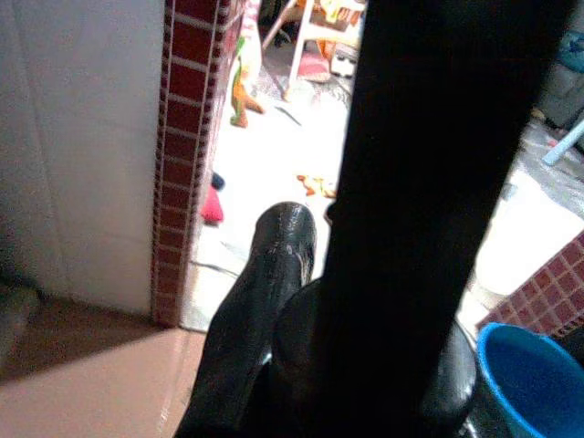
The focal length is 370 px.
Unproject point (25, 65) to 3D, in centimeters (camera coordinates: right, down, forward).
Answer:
(-35.0, -19.7, 48.3)

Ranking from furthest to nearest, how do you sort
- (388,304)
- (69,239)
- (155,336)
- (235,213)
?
(235,213) → (155,336) → (69,239) → (388,304)

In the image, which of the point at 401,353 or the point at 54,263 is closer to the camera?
the point at 401,353

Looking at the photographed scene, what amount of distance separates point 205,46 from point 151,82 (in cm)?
9.1

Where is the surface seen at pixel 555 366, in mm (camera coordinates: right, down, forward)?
(573, 328, 812)

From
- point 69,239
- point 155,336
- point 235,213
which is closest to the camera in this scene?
point 69,239

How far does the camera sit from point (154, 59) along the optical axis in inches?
18.21

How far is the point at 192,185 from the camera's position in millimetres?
579

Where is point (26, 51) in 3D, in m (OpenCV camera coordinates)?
(-0.339, -0.210, 0.472)

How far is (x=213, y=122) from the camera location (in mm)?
531

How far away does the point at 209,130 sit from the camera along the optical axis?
0.521 m

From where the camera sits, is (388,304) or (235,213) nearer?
(388,304)

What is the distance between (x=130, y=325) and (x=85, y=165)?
404 mm

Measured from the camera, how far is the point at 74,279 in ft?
2.512

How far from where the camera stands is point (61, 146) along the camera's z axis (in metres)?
0.558

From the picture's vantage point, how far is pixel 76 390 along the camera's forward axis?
709mm

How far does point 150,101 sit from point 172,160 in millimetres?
90

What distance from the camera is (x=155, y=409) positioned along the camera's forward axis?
2.385 feet

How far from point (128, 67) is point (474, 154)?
1.712ft

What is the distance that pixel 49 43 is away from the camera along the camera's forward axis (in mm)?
463

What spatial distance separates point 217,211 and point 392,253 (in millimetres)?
1069

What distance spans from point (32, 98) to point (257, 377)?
605mm

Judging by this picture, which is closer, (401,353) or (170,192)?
(401,353)
